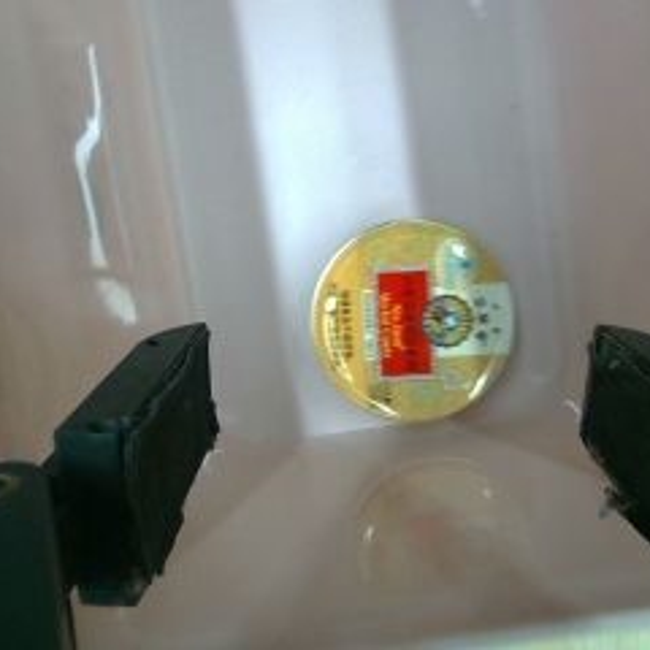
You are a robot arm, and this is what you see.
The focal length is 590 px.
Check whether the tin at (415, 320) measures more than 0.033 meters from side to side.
Yep
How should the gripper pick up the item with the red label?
Gently, by opposite sides of its rim.
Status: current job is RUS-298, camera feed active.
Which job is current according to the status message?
The current job is RUS-298.
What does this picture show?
A round gold tin with a red label lies in a pale, shiny plastic bin, with two black gripper fingers at the sides.
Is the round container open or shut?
It is shut.
